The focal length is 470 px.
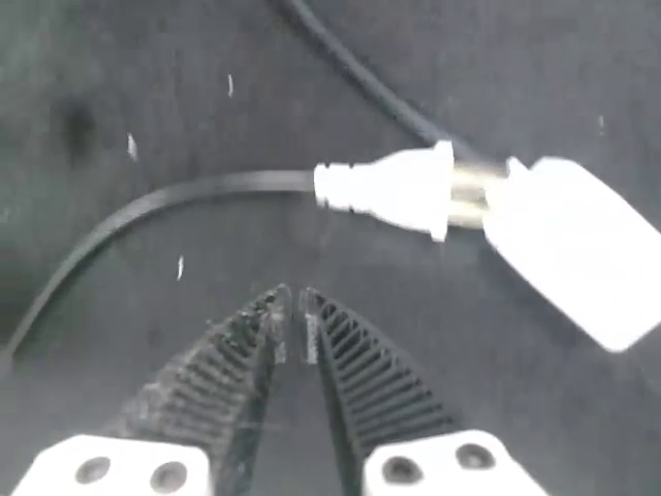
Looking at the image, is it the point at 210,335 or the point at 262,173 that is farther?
the point at 262,173

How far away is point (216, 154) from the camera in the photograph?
0.14m

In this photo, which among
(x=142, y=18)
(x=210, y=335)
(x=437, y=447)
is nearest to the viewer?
(x=437, y=447)

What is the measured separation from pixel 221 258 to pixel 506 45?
0.336 ft

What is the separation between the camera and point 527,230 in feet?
0.41

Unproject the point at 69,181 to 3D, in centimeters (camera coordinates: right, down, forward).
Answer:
(-7.6, -1.8, 14.1)

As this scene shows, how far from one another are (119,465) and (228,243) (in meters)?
0.08

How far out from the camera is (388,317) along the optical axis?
0.15 m

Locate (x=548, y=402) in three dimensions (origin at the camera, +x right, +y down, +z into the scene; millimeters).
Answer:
(76, 55, 159)

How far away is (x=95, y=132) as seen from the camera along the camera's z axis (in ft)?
0.45

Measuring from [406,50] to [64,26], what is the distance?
9.4 cm

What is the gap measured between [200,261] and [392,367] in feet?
0.25

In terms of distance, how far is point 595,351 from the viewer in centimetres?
15.4

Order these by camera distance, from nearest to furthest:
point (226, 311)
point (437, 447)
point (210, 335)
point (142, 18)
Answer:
1. point (437, 447)
2. point (210, 335)
3. point (142, 18)
4. point (226, 311)

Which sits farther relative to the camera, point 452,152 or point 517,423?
point 517,423

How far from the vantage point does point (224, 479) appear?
79 millimetres

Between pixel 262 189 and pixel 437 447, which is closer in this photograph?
pixel 437 447

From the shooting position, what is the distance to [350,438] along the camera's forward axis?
0.08 metres

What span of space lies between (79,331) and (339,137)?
0.11 m

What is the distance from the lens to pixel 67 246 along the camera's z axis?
5.78 inches

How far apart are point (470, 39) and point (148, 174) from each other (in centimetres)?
9.9

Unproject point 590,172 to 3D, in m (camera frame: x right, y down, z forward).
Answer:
(0.077, -0.020, 0.137)

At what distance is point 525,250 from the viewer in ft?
0.42
